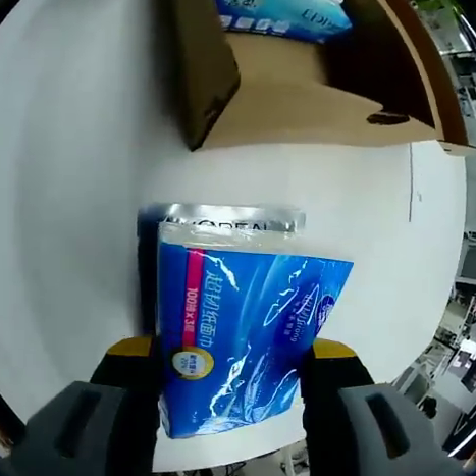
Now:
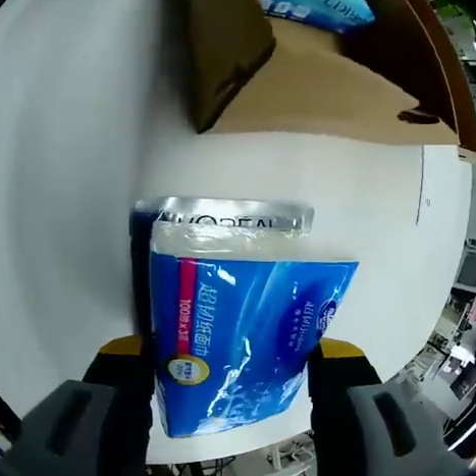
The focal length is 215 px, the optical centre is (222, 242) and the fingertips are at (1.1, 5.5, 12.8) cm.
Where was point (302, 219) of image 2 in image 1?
[294, 223]
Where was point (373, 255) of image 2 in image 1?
[367, 256]
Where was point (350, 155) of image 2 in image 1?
[338, 160]
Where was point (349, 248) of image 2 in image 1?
[343, 247]
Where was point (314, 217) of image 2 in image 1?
[306, 221]
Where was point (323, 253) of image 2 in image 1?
[320, 249]
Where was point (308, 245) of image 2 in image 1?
[304, 242]
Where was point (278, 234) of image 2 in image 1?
[275, 234]
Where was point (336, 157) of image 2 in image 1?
[325, 162]
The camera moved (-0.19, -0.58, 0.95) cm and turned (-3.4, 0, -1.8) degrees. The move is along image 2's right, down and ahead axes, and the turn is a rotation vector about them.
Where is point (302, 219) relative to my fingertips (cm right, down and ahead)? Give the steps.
Same point in image 1: (294, 223)
Lens distortion: small
Without the rotation = (294, 223) rotated by (3.4, 0, 1.8) degrees = (295, 212)
Disparity in x = 295 - 302 = -7 px, too small to triangulate
Depth ≈ 14.3 cm
Right of the camera ≈ 5.6 cm
Down from the camera ≈ -1.6 cm
From the fingertips = (right, down, depth) - fingertips = (5.6, -1.6, 14.3) - (1.1, 5.5, 12.8) = (4.5, -7.1, 1.5) cm
Is that point where the fingertips would close? no
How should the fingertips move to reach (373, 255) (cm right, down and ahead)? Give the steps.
Same point in image 1: (367, 256)
Lens distortion: too large to triangulate
Depth ≈ 18.0 cm
Right of the camera ≈ 15.5 cm
Down from the camera ≈ 1.3 cm
From the fingertips = (right, down, depth) - fingertips = (15.5, 1.3, 18.0) - (1.1, 5.5, 12.8) = (14.4, -4.2, 5.2) cm
Is that point where the fingertips would close? no
